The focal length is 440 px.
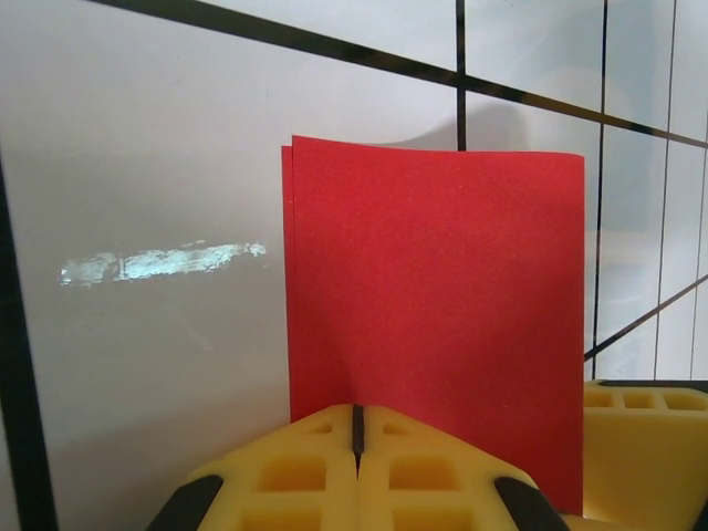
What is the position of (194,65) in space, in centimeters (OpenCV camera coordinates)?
(-2.5, -3.2, 6.9)

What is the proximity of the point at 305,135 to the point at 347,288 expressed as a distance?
0.031 meters

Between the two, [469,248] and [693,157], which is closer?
[469,248]

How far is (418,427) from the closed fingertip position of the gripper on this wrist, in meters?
0.019

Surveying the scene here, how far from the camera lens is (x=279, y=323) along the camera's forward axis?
83 millimetres

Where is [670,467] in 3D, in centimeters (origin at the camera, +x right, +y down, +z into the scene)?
(9.0, 5.6, 12.2)

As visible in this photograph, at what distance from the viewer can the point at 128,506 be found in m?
0.067

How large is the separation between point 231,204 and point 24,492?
0.164 feet

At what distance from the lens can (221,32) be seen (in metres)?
0.071

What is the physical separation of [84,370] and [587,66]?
189 mm

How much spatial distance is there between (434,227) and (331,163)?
0.029 meters

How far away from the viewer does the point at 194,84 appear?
2.71 inches

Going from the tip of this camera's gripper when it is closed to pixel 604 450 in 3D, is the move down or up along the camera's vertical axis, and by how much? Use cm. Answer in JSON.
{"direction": "down", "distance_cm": 2.1}

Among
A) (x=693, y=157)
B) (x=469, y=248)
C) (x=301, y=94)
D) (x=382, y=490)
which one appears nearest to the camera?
(x=382, y=490)

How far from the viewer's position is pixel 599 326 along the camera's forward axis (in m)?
0.194

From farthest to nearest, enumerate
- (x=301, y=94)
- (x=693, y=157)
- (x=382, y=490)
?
(x=693, y=157) > (x=301, y=94) > (x=382, y=490)

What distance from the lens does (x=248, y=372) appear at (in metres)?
0.079

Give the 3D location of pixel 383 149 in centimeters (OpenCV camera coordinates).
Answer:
(0.7, -2.5, 9.4)

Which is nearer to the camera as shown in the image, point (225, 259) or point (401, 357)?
point (225, 259)

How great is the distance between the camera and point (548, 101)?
0.147 meters

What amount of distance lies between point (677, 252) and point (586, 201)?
0.156 metres

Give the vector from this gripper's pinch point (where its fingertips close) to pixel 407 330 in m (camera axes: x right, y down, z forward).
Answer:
(0.011, -0.020, 0.007)

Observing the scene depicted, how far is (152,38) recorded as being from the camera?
0.064 metres

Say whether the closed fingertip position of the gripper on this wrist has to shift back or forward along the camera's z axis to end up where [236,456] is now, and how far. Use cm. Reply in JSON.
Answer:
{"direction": "back", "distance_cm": 2.4}

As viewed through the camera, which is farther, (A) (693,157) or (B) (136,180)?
(A) (693,157)

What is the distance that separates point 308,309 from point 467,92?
0.243 feet

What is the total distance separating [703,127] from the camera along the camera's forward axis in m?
0.299
